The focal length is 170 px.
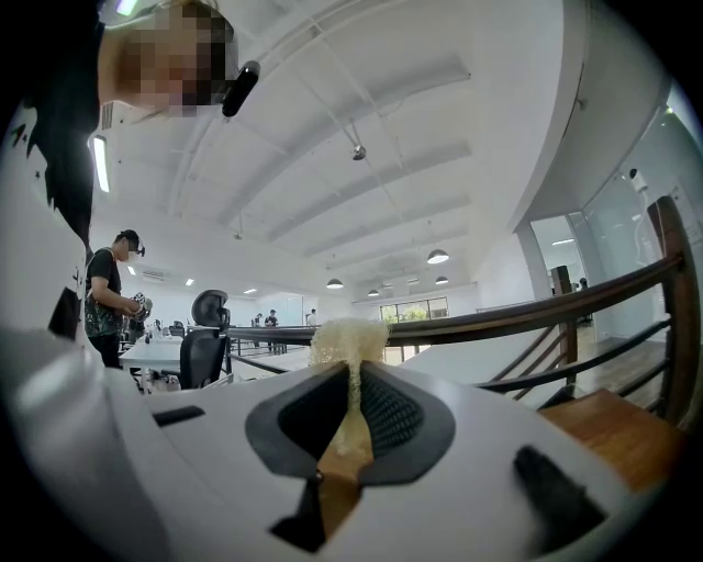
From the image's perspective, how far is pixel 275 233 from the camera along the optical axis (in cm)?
487.3

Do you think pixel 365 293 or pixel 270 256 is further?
pixel 365 293

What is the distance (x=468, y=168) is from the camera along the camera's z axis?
107.59 inches

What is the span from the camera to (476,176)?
267.5cm

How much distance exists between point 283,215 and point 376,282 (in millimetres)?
4467

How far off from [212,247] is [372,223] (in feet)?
16.584

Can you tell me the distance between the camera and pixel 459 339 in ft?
1.414

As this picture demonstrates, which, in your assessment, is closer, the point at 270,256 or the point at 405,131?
the point at 405,131

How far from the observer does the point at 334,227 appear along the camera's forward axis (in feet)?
16.166

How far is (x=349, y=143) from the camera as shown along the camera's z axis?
2.373 m

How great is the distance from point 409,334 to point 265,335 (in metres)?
0.819

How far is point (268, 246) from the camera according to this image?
539.3 cm

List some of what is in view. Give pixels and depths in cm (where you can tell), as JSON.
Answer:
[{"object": "office chair", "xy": [204, 334], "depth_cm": 59.7}, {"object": "person", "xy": [110, 292]}]

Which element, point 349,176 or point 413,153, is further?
point 349,176

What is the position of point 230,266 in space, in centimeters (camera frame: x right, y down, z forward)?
(-398.1, -48.1, 452.1)

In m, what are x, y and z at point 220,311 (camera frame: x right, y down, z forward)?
(-0.733, 0.163, 0.745)

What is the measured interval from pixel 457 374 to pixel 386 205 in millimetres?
3972

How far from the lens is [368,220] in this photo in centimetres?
467.3
